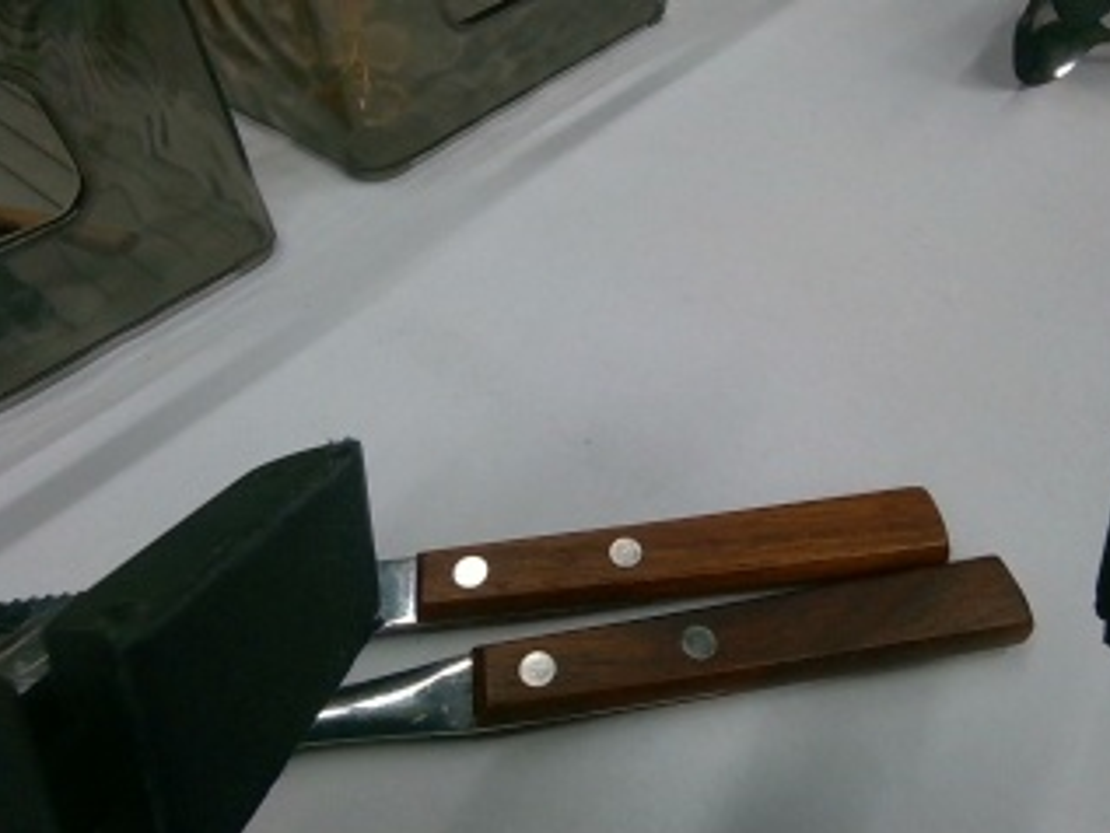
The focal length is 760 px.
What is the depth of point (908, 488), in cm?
14.9
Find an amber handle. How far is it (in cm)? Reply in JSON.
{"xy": [919, 614], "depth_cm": 13.3}
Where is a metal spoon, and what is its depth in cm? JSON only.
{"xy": [1052, 43], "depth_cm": 27.3}
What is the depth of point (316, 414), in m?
0.163
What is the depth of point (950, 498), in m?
0.162
